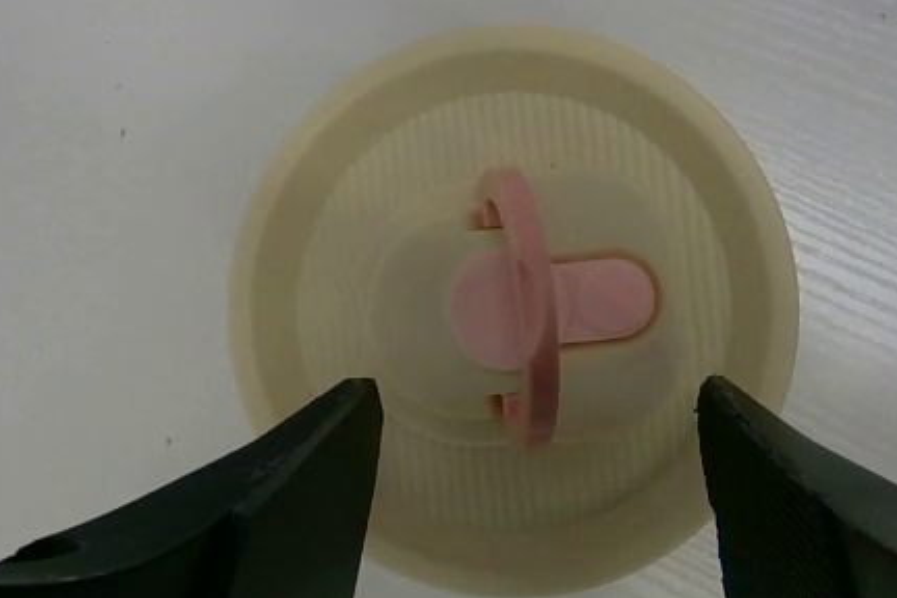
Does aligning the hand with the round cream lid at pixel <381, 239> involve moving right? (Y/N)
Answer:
N
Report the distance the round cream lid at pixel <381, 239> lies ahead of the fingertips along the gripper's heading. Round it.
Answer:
3 cm
